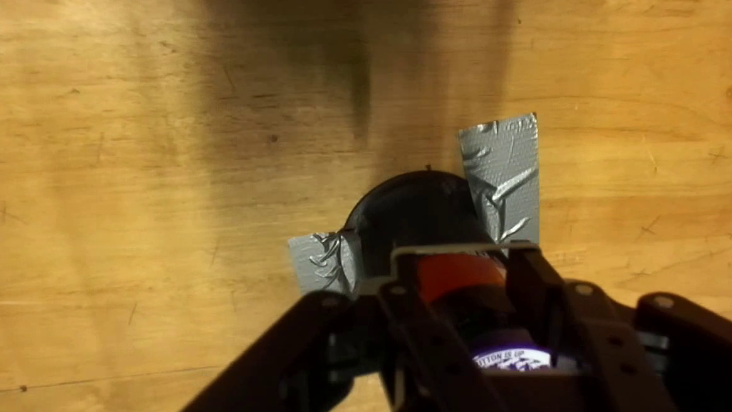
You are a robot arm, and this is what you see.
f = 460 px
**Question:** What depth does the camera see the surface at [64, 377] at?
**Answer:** About 31.9 centimeters

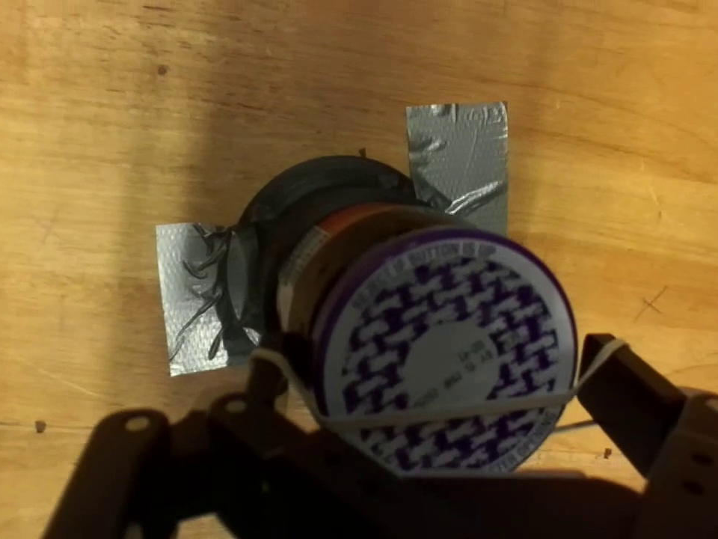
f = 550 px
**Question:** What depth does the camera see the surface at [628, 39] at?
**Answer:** About 25.9 centimeters

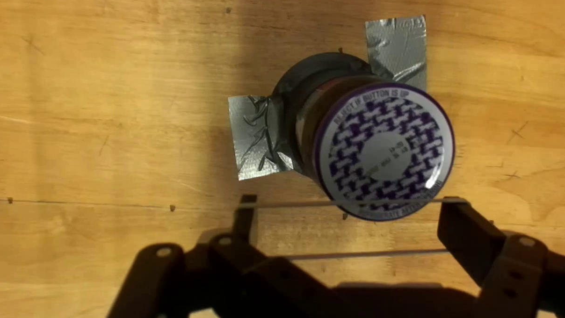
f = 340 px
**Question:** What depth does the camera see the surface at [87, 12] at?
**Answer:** About 25.7 centimeters

